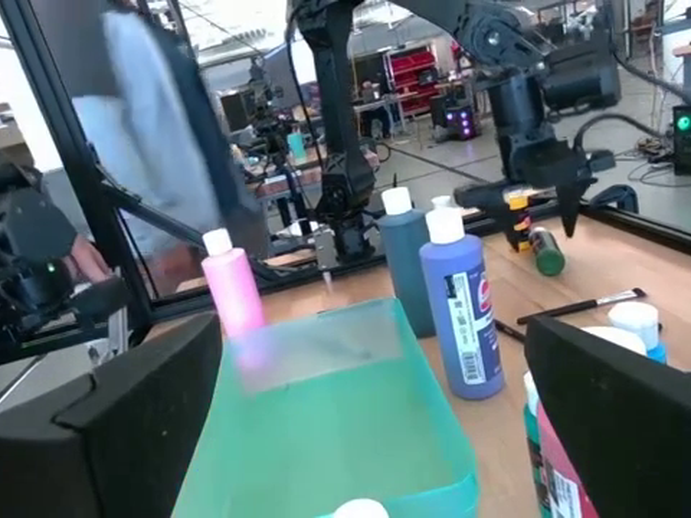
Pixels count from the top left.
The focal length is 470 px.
**tcp to the dark grey bottle at (402, 223) along the approach axis, how far
In inches, please.**
14.1

**Test item: indicate whether the dark grey bottle at (402, 223) is located left or right of the gripper.**
right

**Left or right: which way must the jaws travel to line up with the pink bottle at (226, 266)?**
left

**how much further forward from the fingertips to the pink bottle at (226, 266)
In inches, please.**
14.5

